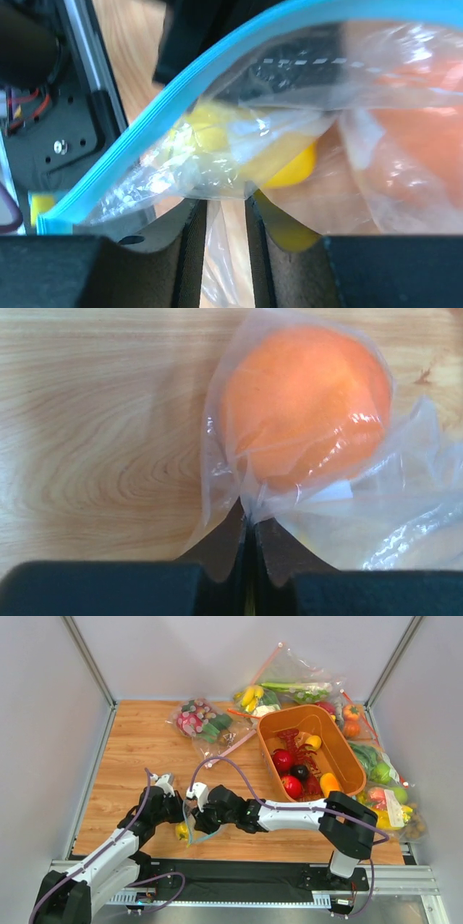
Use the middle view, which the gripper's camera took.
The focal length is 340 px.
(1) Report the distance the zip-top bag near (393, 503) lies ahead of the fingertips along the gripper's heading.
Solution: The zip-top bag near (393, 503) is 71 mm ahead.
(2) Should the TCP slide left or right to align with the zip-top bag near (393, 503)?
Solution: My answer: right.
